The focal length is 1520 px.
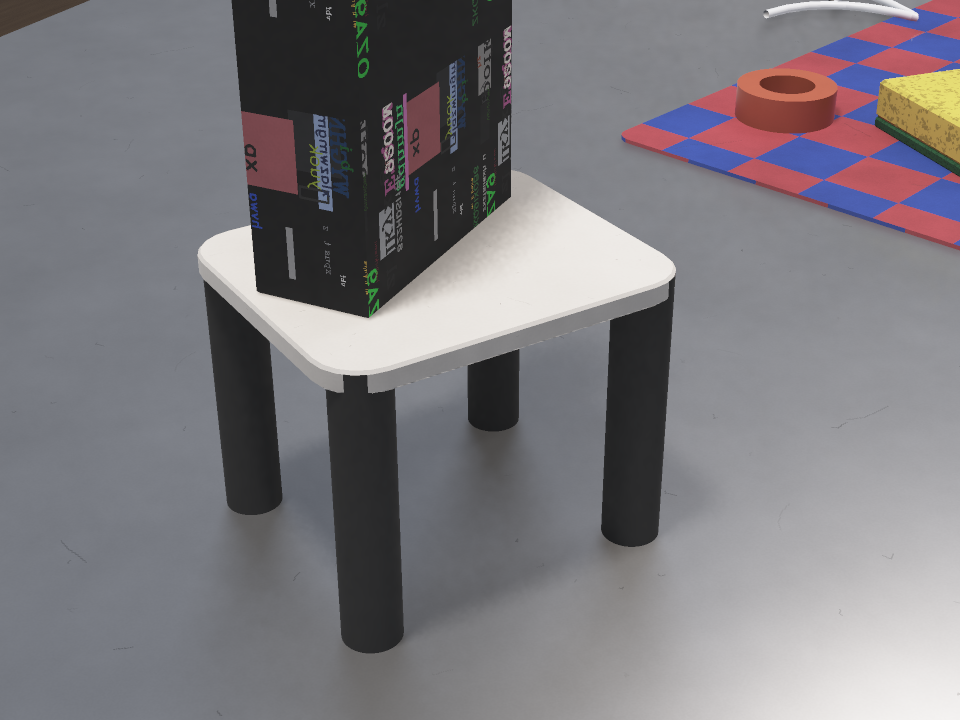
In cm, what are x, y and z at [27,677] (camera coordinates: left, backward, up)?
(14.0, -46.9, -9.8)

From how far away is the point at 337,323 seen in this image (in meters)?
0.453

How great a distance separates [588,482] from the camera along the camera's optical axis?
1.839ft

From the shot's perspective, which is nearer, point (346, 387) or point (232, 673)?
point (346, 387)

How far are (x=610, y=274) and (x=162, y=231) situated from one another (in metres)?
0.340

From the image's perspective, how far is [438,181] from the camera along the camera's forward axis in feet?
1.565

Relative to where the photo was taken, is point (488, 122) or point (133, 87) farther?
point (133, 87)

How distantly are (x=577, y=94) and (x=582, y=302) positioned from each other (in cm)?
48.3

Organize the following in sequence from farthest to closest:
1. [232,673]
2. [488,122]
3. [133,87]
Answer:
[133,87], [488,122], [232,673]

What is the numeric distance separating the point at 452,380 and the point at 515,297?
0.162m

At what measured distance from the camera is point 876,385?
2.037 ft

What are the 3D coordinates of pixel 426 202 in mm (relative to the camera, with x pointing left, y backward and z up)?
(17, -473, 49)

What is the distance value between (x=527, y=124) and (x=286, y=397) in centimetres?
32.4

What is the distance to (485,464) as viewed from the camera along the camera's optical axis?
1.875 feet

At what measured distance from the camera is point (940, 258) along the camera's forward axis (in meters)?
0.724

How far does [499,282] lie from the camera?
0.476 metres

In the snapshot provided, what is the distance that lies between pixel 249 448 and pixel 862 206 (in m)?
0.382

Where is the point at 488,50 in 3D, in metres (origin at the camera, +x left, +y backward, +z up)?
(-0.003, -0.490, 0.100)

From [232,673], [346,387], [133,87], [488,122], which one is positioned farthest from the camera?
[133,87]

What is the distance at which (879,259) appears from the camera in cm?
72.3

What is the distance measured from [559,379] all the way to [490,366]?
0.188 ft

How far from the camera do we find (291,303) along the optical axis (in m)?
0.464

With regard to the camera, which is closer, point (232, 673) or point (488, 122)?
point (232, 673)
